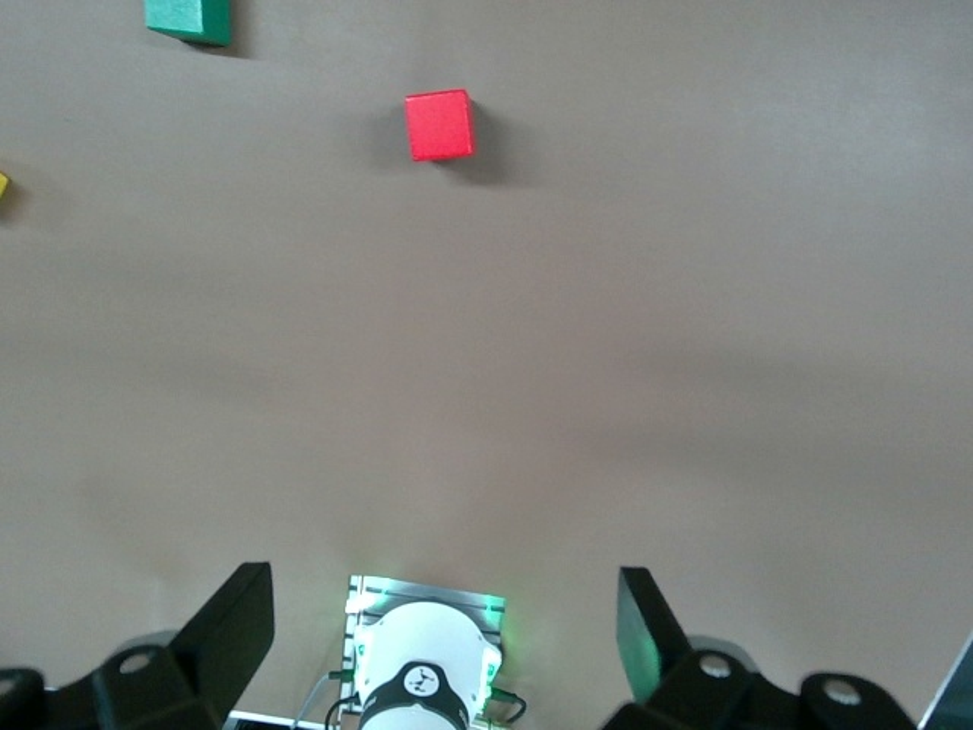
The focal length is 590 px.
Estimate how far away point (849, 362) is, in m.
0.605
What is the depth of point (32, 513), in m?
0.709
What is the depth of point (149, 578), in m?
0.734
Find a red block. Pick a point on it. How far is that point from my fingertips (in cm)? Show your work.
Where the fingertips would meet: pixel (451, 581), depth ≈ 16.4 cm
Red block: pixel (437, 114), depth ≈ 49.6 cm
Forward = object depth − fingertip depth = 49.6 − 16.4 = 33.2 cm
Right of the fingertips ≈ -3.4 cm
Down from the fingertips ≈ -27.4 cm
Distance = √(forward² + right² + down²) = √(33.2² + (-3.4)² + (-27.4)²) = 43.2 cm
